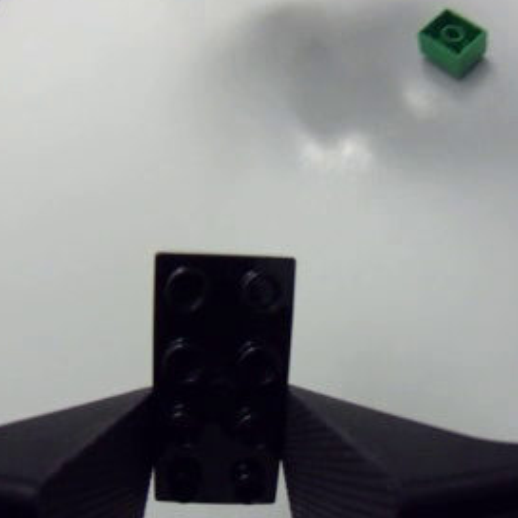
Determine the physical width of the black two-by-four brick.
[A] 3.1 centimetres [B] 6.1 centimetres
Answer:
[A]
